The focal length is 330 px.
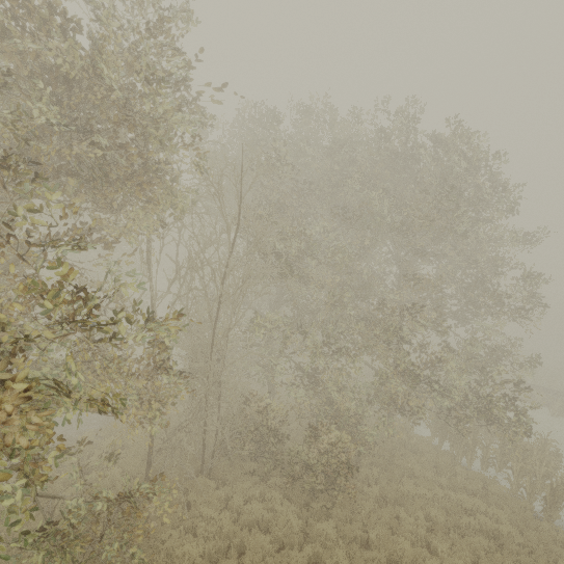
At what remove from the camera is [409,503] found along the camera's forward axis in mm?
11325

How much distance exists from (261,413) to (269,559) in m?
4.23

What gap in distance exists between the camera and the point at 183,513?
9.77 metres

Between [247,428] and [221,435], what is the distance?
3.64 feet

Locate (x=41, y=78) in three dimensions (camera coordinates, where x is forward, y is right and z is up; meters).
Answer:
(5.73, -4.15, 3.52)

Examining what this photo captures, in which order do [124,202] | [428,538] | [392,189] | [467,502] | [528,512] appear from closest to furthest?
[124,202] → [428,538] → [528,512] → [467,502] → [392,189]

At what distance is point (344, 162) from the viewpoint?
47.0 feet

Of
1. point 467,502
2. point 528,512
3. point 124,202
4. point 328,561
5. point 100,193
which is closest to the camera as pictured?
point 100,193

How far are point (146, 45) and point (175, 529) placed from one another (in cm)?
1157

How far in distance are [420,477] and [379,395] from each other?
3.33m

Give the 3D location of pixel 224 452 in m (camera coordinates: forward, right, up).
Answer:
(12.91, -2.18, -6.51)

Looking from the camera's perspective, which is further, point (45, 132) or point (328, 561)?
point (328, 561)

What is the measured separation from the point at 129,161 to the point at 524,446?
1884 centimetres

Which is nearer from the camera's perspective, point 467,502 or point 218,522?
point 218,522

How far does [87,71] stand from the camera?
522 cm

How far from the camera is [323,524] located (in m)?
9.48

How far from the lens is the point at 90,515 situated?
6.65 m

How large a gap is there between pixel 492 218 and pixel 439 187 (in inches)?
99.1

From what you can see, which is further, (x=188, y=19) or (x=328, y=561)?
(x=328, y=561)

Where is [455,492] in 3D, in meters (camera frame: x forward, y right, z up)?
(12.32, 6.41, -7.76)

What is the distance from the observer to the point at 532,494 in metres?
12.2

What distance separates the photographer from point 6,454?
13.1 ft

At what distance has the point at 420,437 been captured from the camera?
16.6m
